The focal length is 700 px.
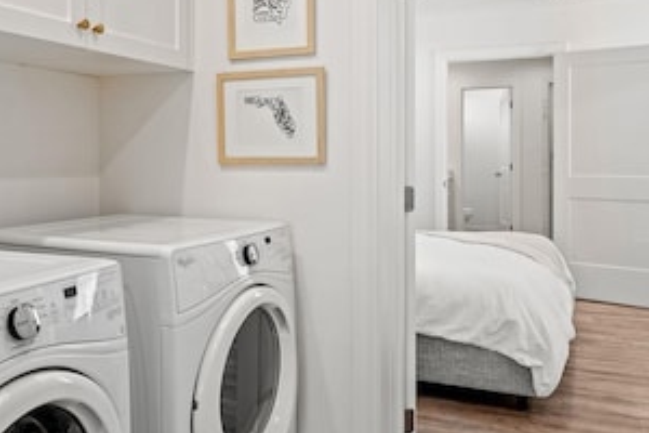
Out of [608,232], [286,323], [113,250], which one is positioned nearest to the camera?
[113,250]

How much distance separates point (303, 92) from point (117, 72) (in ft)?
2.22

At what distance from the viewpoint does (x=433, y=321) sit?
3.27 meters

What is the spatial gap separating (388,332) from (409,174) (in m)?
0.52

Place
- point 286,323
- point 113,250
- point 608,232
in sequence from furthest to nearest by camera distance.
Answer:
point 608,232
point 286,323
point 113,250

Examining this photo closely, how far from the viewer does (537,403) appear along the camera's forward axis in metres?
3.41

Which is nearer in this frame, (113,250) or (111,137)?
(113,250)

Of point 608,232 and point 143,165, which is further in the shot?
point 608,232

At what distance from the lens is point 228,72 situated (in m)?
2.31

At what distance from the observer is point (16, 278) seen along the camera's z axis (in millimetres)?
1228

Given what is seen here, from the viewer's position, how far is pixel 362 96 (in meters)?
2.15

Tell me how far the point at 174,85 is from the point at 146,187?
38 cm

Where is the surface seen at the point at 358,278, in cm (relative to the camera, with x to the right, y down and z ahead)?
(9, 18, 220)

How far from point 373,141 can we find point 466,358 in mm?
1480

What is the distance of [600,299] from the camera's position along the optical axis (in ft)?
18.6

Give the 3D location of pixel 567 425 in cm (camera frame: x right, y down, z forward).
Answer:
(99, 86, 317)

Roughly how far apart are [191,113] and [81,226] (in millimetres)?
587

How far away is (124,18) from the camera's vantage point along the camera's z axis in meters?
1.99

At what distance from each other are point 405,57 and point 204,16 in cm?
69

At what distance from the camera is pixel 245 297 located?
6.13 ft

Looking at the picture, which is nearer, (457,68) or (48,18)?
(48,18)

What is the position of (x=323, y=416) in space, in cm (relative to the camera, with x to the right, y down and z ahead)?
(-1, 63, 229)

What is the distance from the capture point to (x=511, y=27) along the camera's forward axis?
18.9ft
